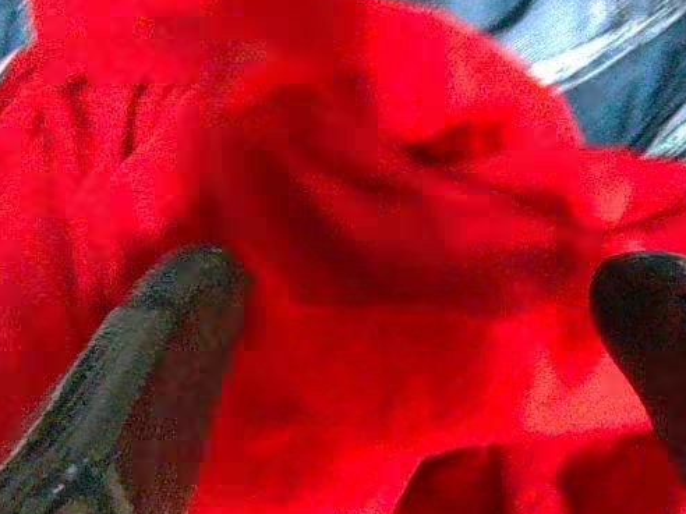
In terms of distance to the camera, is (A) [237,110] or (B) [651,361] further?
(A) [237,110]

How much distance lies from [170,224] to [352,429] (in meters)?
0.059

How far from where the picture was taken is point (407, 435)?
4.20 inches

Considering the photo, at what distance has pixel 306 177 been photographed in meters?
0.127

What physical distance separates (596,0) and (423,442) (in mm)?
169

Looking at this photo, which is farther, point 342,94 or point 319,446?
point 342,94

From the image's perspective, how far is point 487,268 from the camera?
0.111 metres

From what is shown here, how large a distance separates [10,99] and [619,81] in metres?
0.199

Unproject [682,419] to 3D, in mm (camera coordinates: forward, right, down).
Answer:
(78, 48, 23)

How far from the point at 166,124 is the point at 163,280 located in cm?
6.9

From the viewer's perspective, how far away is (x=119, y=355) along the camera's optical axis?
0.218 feet

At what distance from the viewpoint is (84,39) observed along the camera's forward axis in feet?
0.564

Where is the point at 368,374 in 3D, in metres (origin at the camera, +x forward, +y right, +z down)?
(0.108, 0.005, 0.022)

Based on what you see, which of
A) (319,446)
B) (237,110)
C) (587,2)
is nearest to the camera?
(319,446)

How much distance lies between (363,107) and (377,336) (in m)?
0.071

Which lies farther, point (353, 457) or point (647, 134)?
point (647, 134)

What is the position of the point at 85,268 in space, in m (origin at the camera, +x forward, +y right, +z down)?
(0.126, -0.056, 0.002)

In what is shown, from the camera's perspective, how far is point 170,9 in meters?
0.171

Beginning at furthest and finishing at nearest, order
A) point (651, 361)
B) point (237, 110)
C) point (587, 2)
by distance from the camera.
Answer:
point (587, 2) → point (237, 110) → point (651, 361)

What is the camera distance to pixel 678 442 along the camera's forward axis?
0.080 metres

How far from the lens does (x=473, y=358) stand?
10.8 cm

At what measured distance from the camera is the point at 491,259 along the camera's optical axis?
0.368 feet

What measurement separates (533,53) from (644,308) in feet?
0.443
